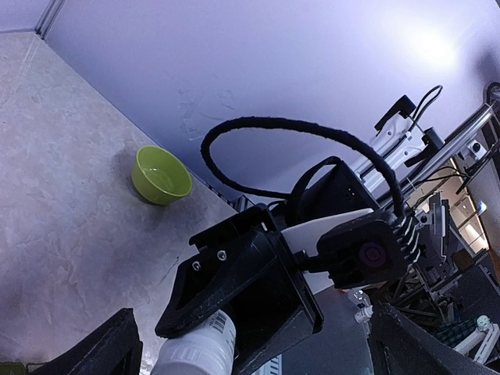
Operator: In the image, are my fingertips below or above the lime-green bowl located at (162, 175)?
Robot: below
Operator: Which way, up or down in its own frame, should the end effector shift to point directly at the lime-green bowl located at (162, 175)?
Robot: down
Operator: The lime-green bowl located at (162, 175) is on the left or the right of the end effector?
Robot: left
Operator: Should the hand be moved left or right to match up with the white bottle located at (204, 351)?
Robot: left
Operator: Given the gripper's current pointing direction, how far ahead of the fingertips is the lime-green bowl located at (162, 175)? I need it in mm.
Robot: 387 millimetres
